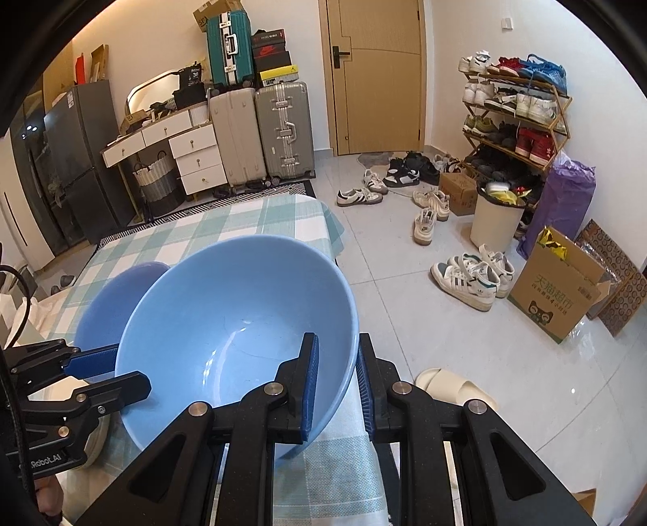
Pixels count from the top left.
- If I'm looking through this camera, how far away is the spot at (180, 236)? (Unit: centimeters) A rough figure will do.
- It's roughly 44 centimeters from the lens.
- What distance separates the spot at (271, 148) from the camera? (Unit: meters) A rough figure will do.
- It's roughly 1.45 meters from the lens.
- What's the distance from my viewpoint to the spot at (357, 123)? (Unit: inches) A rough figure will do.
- Roughly 73 inches from the viewpoint.
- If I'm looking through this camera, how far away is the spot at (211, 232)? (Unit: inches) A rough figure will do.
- 17 inches.
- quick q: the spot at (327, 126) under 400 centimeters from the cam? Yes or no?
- Yes
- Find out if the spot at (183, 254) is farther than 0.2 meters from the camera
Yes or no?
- Yes
